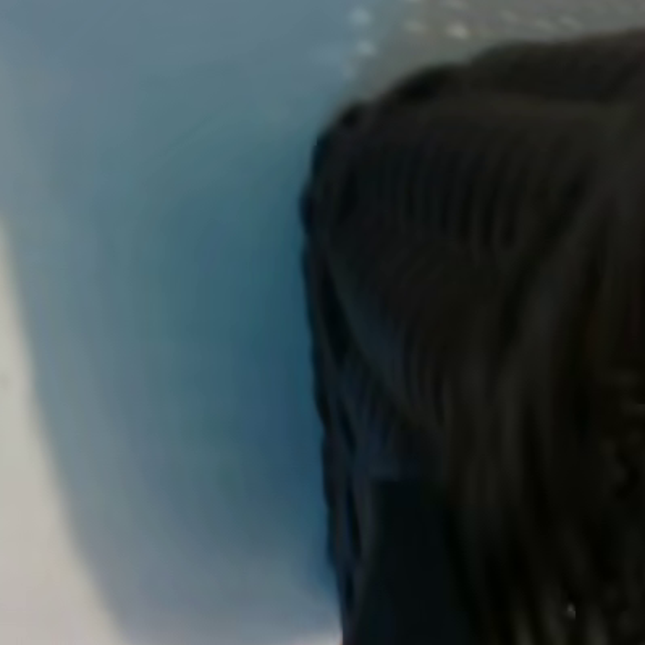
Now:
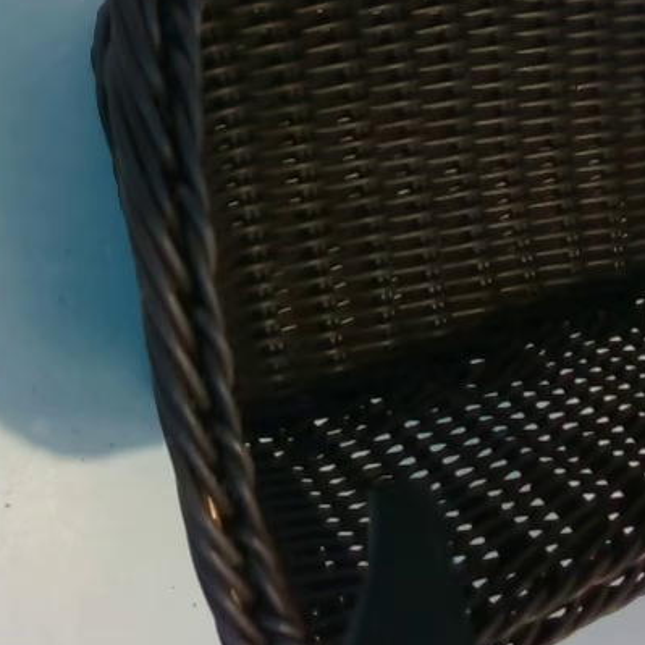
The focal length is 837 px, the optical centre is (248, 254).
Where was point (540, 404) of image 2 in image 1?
out of view
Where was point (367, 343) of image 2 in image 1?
out of view
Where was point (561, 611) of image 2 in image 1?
out of view
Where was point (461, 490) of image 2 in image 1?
out of view
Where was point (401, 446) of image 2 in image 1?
out of view
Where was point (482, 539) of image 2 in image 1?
out of view
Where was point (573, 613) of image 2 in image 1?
out of view
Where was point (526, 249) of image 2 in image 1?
out of view
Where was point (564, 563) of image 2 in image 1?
out of view
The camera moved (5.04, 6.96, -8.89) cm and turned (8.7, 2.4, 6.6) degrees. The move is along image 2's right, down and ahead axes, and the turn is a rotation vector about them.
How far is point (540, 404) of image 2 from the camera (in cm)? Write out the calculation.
Match in image 1: out of view, so can't triangulate
Estimated depth ≈ 21.6 cm
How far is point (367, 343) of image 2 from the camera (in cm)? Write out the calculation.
Match in image 1: out of view, so can't triangulate
Estimated depth ≈ 22.1 cm
